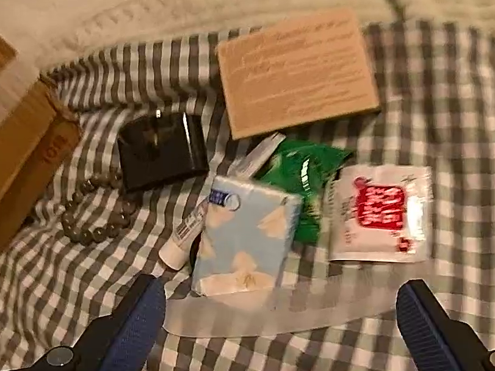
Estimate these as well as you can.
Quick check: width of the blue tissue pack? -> roughly 50 mm
